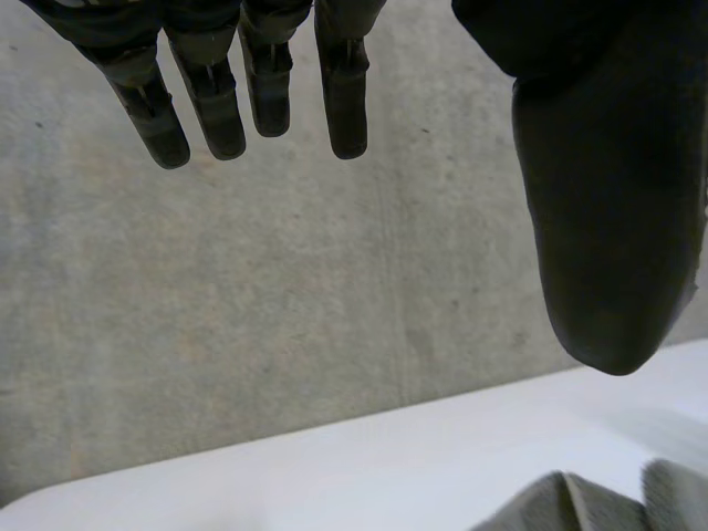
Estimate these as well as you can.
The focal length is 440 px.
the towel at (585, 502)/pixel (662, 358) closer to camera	the towel at (585, 502)
